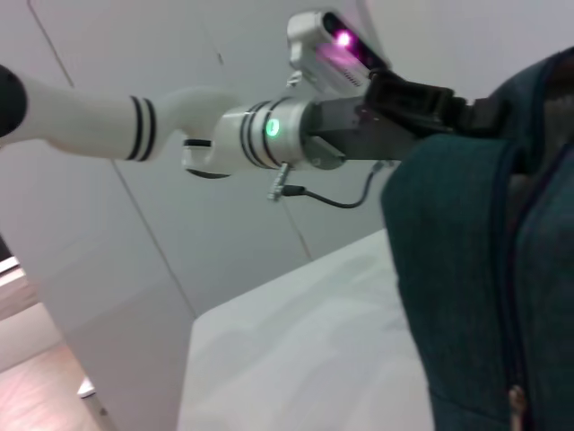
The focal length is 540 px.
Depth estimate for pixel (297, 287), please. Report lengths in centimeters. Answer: ~68.2cm
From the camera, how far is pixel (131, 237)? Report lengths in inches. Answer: ~59.1in
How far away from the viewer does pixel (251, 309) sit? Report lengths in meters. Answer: ~0.684m
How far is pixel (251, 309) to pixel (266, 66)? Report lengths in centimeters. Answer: ~74.6cm
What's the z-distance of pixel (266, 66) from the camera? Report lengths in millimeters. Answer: ~1267mm
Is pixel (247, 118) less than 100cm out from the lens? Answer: yes
